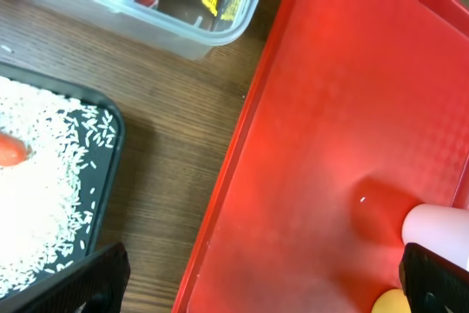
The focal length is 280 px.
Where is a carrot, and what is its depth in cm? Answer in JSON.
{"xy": [7, 148], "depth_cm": 17.7}
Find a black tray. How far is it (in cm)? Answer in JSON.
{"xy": [97, 178], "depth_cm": 20.9}
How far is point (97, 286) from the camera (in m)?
0.08
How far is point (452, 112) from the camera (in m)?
0.32
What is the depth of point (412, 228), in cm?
30.1
